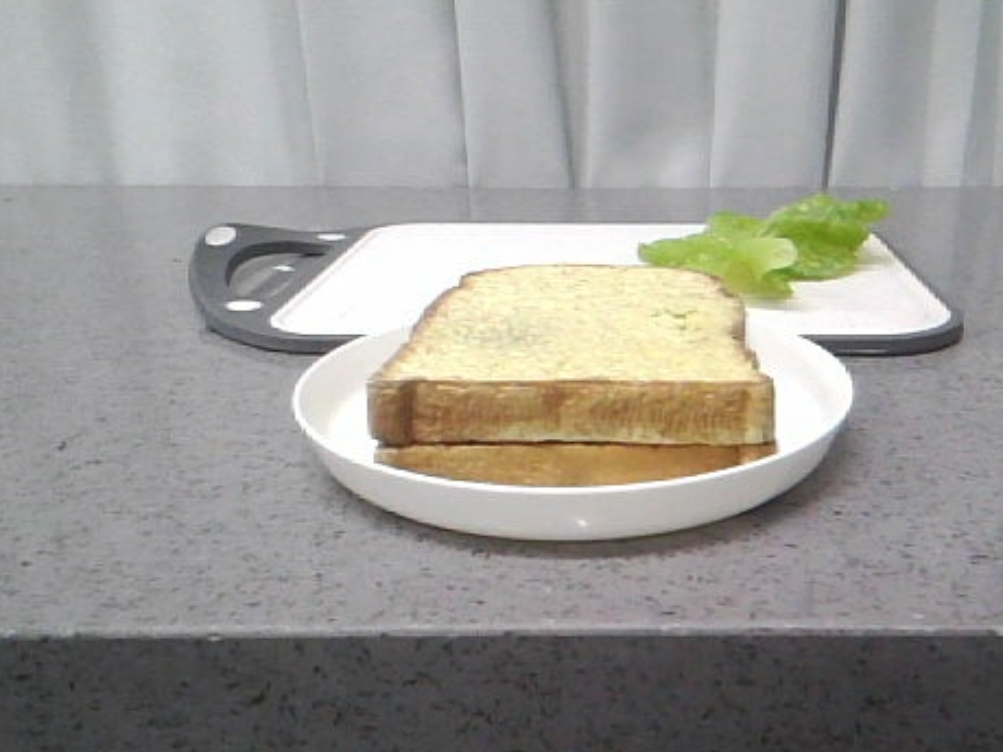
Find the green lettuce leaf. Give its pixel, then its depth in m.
(816, 235), 0.547 m
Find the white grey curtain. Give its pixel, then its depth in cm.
(44, 75), 81.9 cm
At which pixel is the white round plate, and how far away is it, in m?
(331, 383), 0.377 m
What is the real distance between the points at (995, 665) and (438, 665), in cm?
13.6
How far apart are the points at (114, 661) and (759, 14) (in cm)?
69.7
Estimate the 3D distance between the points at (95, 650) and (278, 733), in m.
0.048
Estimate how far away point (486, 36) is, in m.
0.790
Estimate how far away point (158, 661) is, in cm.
26.1
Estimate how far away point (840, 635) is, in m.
0.260
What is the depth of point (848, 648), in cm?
26.0
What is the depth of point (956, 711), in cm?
26.7
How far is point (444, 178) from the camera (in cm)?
84.2
